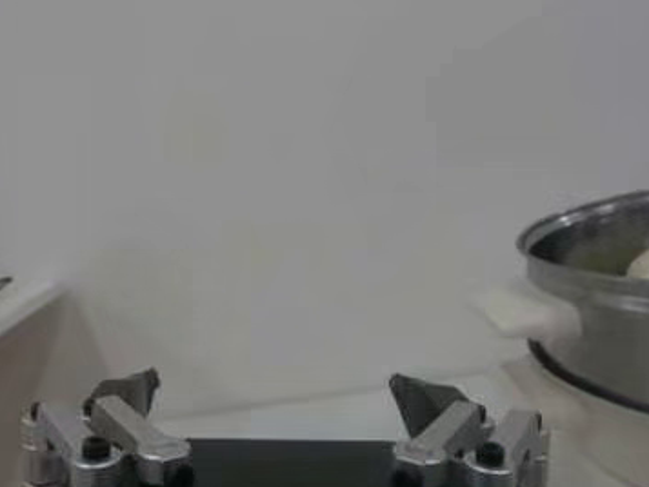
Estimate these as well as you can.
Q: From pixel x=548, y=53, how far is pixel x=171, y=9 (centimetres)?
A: 42.1
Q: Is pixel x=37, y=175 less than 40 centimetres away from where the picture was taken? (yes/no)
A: no
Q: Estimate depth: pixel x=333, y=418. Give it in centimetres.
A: 68.6
